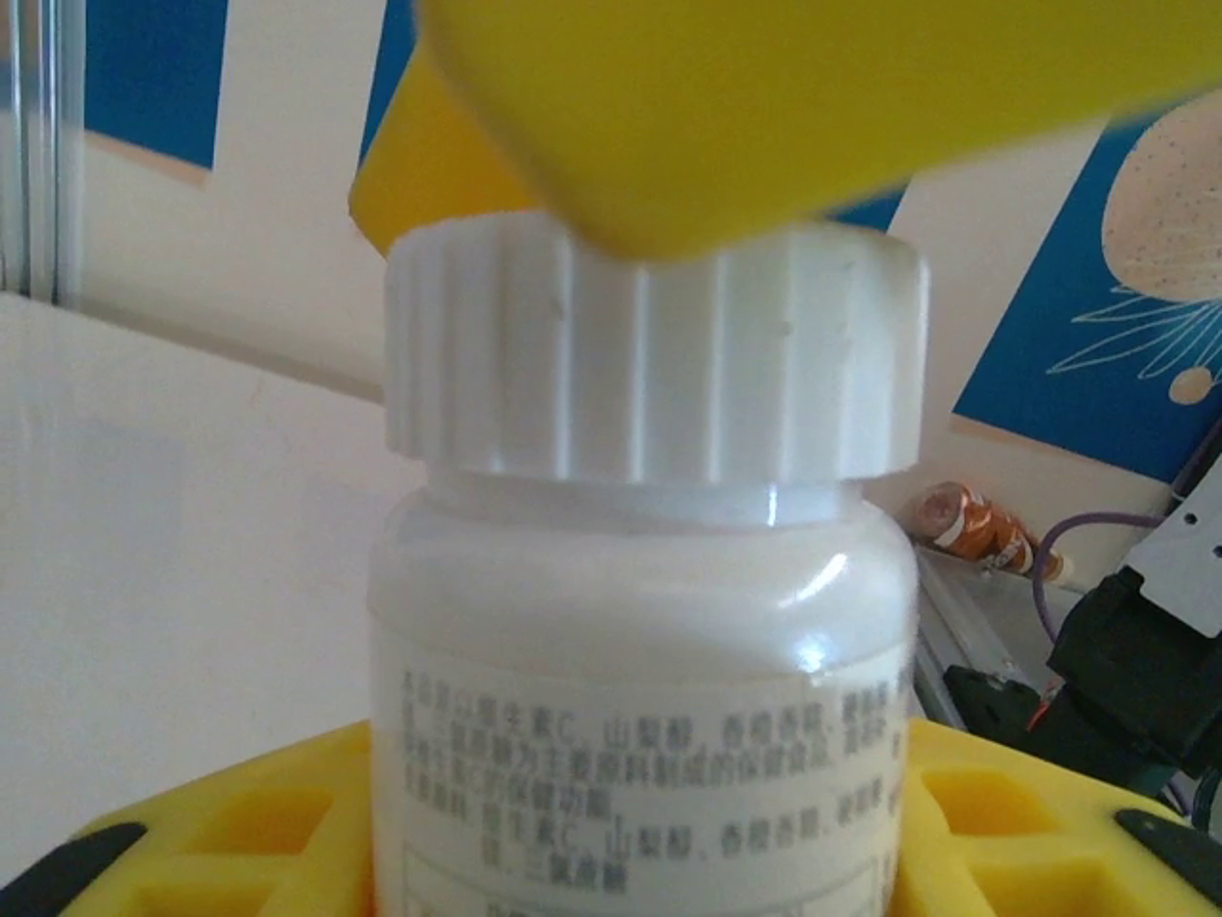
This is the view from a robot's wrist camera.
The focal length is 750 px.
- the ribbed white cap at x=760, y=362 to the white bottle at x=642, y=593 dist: 0.019 m
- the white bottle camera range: 0.054 m
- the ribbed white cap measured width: 0.015 m
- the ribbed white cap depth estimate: 0.055 m
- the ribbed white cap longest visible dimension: 0.046 m
